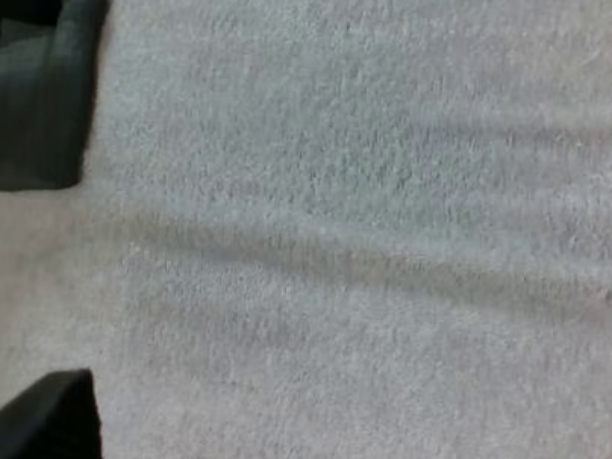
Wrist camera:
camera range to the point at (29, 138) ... 534 mm
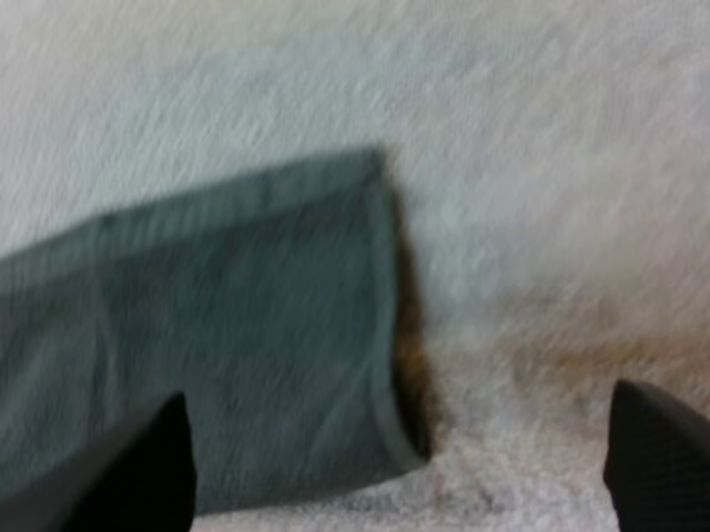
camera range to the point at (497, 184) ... 254 mm
